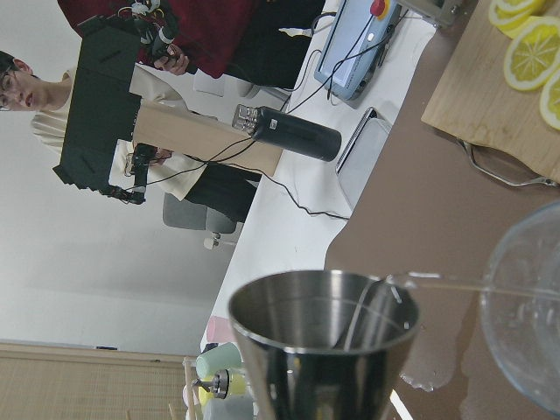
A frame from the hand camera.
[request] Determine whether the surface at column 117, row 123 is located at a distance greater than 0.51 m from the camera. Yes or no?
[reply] yes
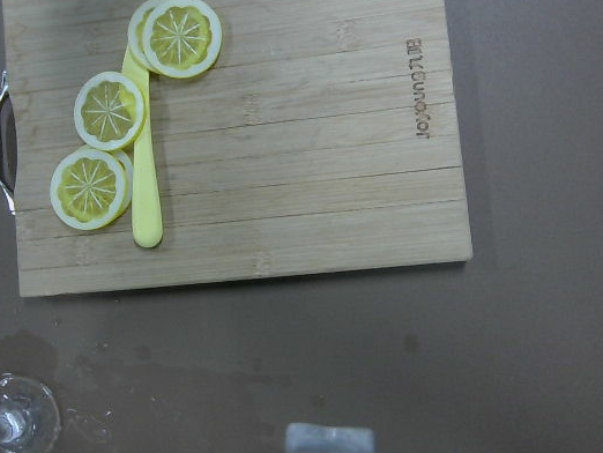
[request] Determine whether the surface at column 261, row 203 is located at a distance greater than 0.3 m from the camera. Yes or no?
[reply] yes
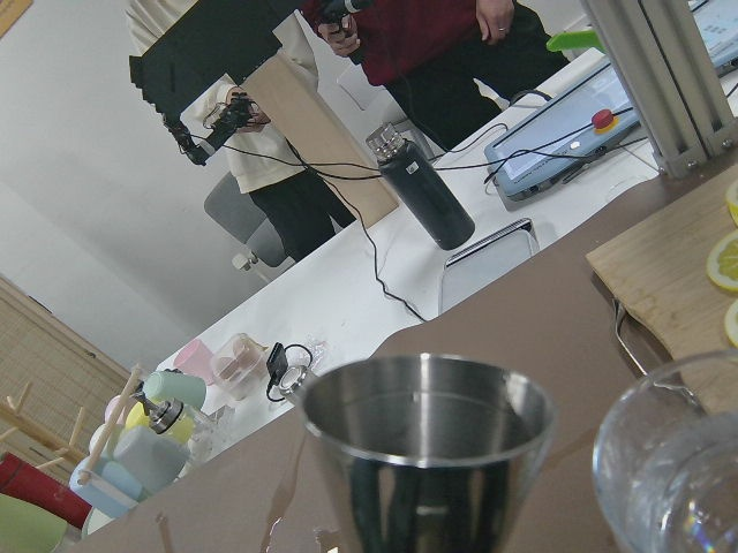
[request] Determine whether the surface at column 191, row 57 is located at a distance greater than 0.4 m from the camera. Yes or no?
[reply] yes
